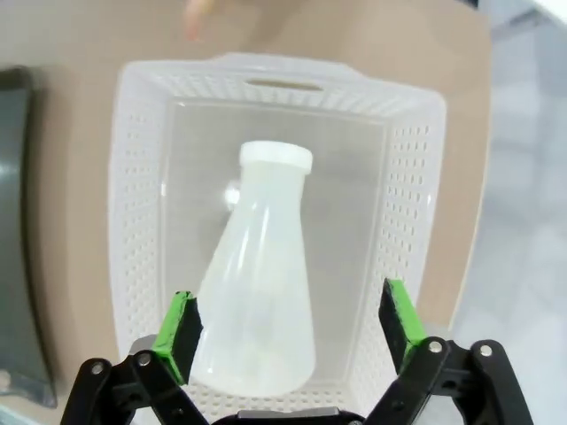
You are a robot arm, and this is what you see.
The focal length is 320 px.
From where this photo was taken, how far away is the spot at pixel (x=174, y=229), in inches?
About 10.5 in from the camera.
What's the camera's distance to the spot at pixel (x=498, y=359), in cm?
Roughly 7.6 cm from the viewpoint.
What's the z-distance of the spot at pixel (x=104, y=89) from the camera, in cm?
Depth: 23.9 cm.
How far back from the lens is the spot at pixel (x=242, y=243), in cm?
Depth: 21.4 cm.
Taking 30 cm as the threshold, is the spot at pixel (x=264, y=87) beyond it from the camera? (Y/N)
N
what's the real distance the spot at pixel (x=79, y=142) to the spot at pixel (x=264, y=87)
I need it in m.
~0.176 m
